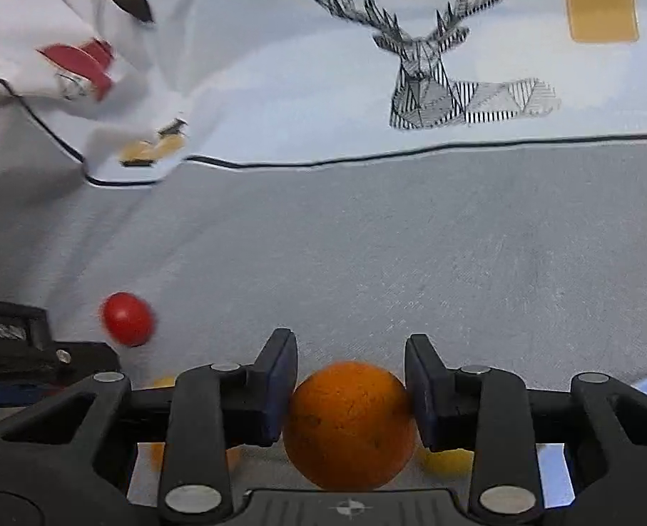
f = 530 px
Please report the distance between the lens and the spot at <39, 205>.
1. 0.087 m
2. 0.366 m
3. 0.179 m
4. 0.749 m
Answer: 2
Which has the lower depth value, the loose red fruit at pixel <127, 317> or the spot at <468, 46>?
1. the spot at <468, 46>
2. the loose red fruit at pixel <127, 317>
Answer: 2
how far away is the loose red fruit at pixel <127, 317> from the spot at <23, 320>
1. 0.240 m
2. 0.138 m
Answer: 2
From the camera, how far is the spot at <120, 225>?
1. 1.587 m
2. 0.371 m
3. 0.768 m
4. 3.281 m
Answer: 2
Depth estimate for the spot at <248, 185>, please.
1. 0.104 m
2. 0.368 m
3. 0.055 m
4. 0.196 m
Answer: 2
